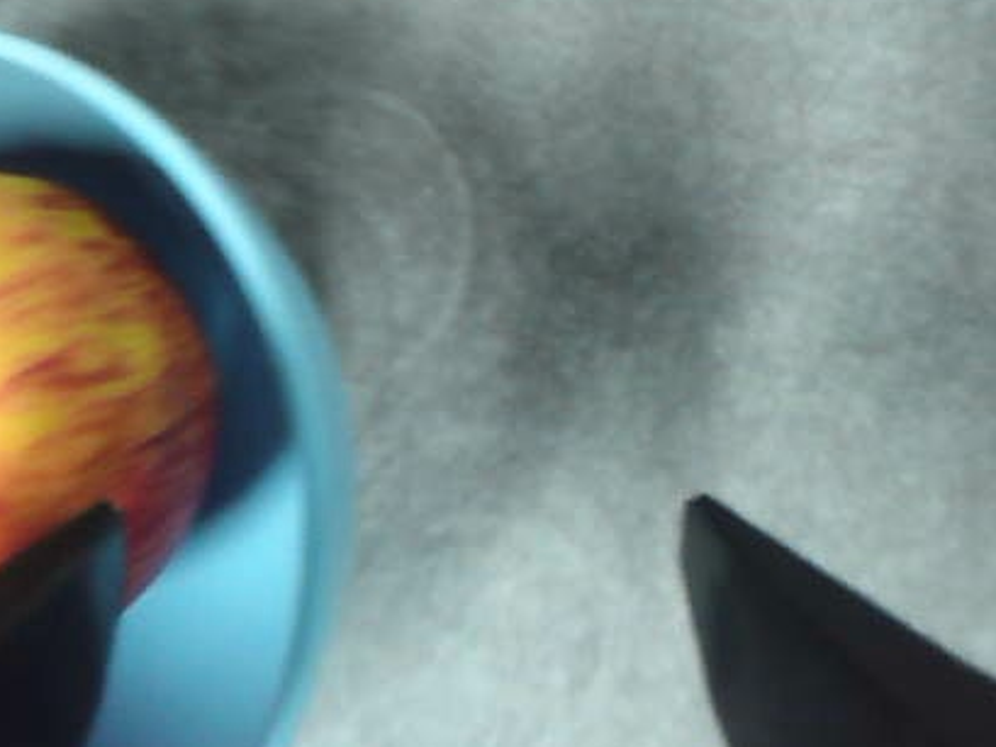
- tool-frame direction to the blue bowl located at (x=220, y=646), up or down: Down.
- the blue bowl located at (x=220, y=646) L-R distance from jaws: Left: 2.7 cm.
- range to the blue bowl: 16.0 cm.
